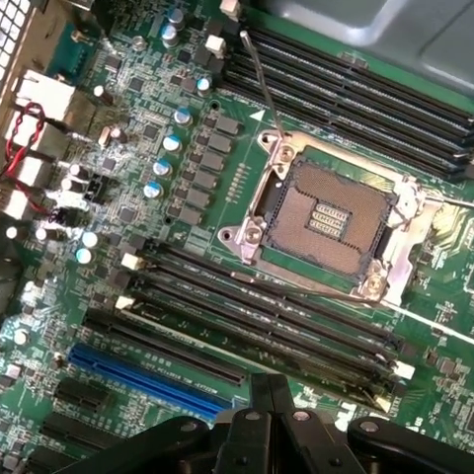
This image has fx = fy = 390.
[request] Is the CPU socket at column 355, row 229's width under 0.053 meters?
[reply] No.
